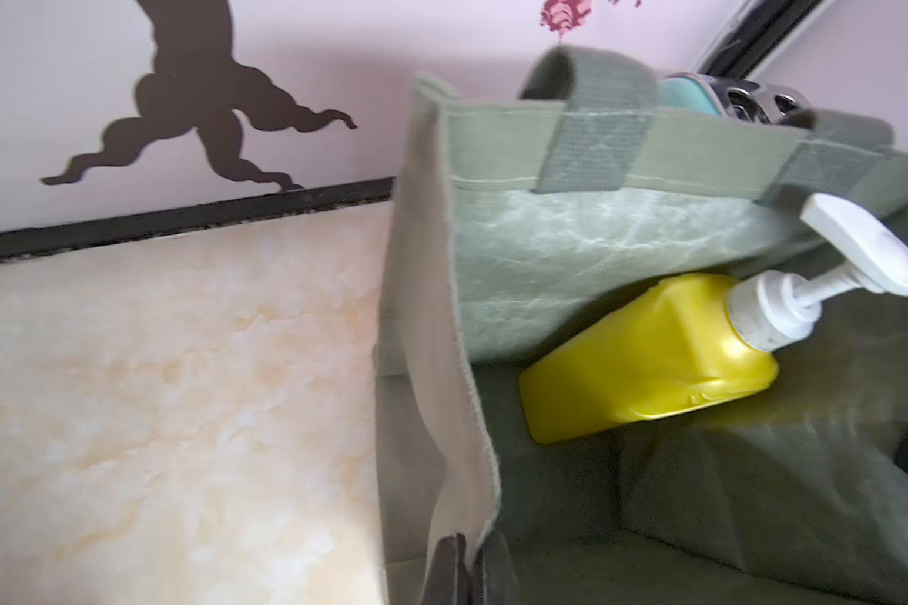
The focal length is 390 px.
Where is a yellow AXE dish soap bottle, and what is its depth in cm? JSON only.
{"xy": [676, 353], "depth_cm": 21.9}
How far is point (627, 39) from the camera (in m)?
0.45
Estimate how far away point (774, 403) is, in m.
0.23
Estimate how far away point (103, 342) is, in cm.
30.8
